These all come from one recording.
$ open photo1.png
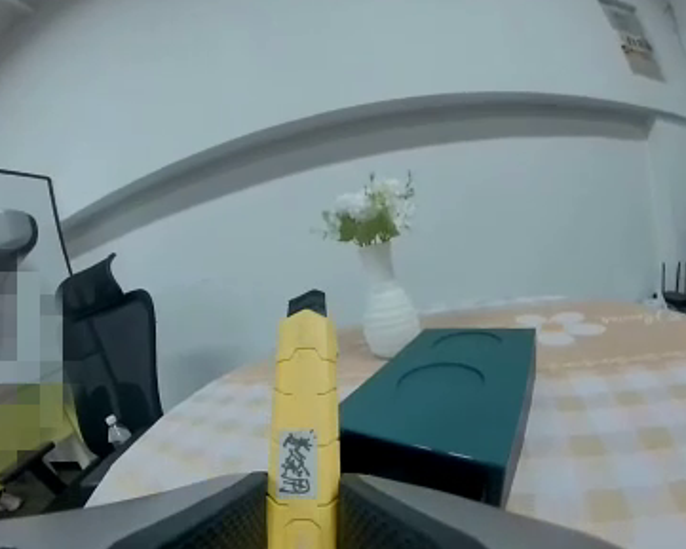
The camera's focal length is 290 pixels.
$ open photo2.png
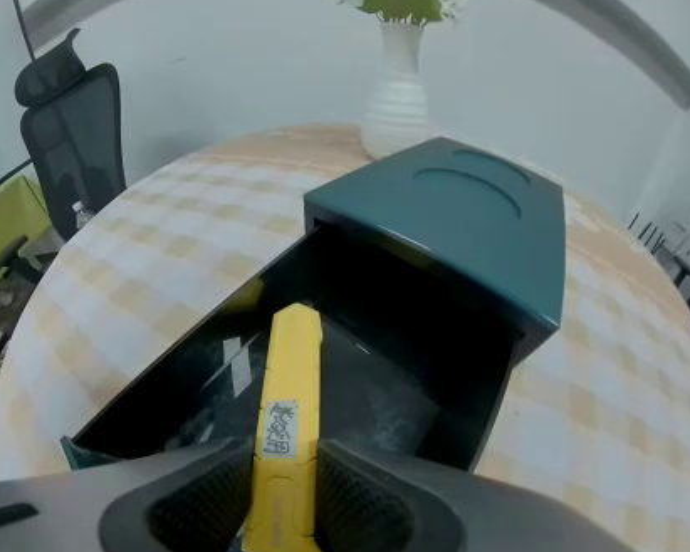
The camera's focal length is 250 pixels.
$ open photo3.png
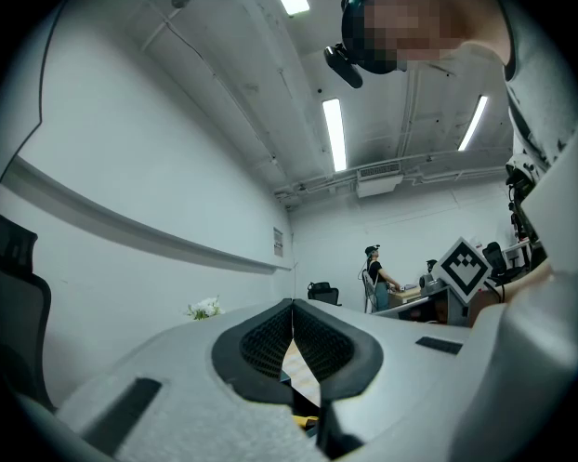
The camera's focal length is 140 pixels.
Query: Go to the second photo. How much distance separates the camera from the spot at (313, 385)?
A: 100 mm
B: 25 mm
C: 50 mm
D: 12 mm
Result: A: 100 mm
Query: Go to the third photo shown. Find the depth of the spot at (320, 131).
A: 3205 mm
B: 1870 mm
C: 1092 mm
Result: B: 1870 mm
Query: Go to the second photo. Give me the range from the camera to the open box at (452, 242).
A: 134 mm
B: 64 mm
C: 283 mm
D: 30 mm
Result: A: 134 mm
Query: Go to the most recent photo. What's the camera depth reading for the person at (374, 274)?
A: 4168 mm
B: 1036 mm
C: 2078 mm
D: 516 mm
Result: C: 2078 mm
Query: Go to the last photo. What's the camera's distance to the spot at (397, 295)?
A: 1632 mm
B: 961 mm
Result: A: 1632 mm
